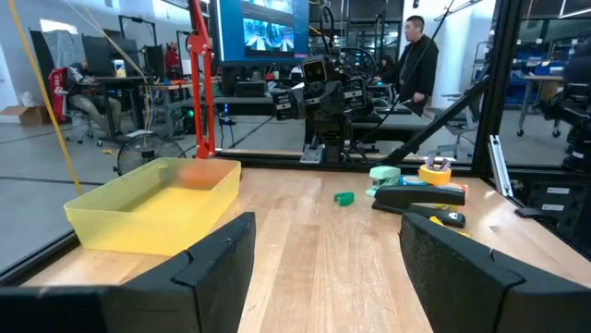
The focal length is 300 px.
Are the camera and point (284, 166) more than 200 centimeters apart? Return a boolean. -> False
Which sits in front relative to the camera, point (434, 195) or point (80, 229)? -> Point (80, 229) is the nearer one.
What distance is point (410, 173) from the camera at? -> It's about 74.5 centimeters away.
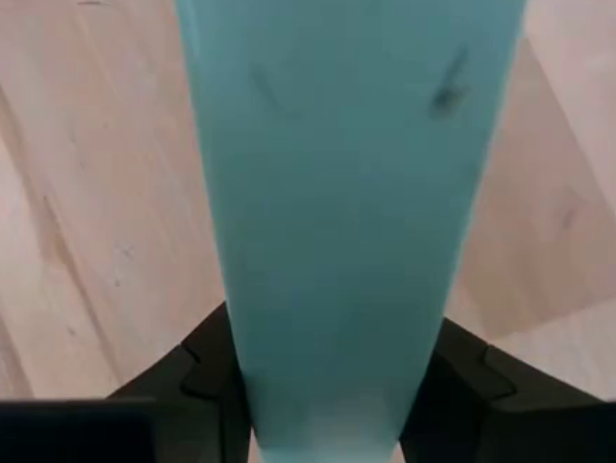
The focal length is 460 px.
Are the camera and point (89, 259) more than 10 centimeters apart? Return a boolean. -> True
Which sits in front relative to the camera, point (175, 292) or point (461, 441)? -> Point (461, 441) is the nearer one.
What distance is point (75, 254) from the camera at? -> It's about 18.6 centimeters away.
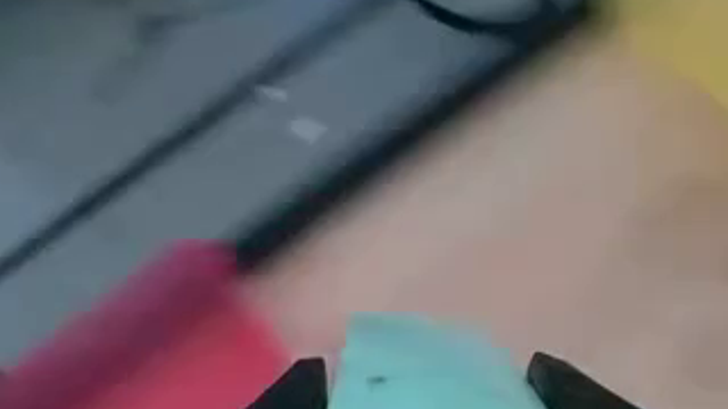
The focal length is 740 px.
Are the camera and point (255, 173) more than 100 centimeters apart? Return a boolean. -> True
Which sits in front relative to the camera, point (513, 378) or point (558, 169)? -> Point (513, 378) is the nearer one.
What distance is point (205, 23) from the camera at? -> It's about 201.4 centimeters away.
